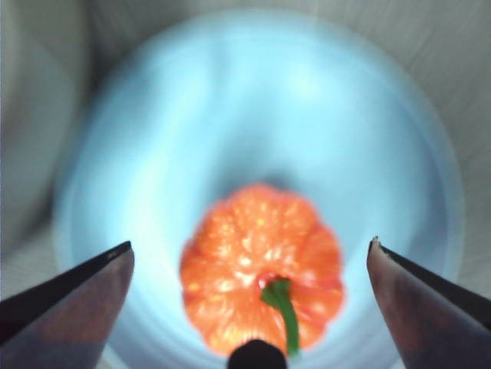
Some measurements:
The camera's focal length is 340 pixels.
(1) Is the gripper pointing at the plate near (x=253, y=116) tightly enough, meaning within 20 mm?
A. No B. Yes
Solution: A
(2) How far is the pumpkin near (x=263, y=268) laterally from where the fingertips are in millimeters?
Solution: 5 mm to the right
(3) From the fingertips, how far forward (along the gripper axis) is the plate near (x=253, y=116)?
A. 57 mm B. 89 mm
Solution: B
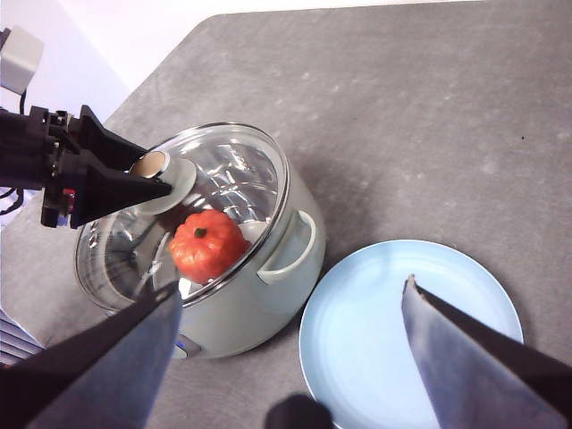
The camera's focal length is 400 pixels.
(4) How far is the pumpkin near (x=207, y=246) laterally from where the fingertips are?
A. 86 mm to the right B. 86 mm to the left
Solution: B
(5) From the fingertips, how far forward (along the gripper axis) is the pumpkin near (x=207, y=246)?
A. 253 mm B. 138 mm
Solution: A
